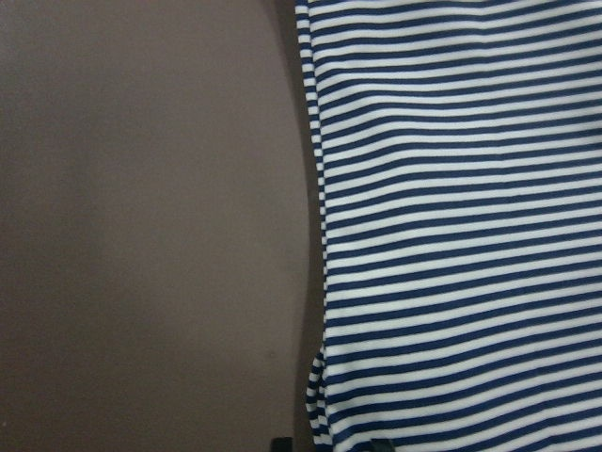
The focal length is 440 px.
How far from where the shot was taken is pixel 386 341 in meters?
0.165

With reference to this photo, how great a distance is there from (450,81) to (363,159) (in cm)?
5.7

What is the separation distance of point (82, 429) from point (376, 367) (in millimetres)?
112

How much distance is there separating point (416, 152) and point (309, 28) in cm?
7.3

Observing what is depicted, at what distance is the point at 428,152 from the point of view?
183 millimetres

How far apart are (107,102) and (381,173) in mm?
120

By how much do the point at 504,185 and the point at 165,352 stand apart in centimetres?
15.5

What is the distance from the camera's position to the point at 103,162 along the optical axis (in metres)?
0.182

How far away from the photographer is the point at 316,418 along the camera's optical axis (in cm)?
16.5

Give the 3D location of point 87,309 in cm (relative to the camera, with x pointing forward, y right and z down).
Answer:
(17.0, -8.3, 3.1)

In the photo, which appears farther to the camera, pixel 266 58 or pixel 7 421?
pixel 266 58

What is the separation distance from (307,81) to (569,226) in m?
0.127

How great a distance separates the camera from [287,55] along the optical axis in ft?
0.641

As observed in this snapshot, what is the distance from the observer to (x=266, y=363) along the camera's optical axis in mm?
170

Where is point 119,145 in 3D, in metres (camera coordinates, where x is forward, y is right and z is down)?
(0.183, -0.076, -0.035)

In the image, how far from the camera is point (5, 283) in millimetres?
170

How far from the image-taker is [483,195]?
0.602ft

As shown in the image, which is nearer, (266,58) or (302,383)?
(302,383)

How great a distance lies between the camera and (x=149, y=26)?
19.5 cm

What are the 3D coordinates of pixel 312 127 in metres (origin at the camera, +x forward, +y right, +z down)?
(0.186, 0.005, -0.043)

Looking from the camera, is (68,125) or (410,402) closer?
(410,402)
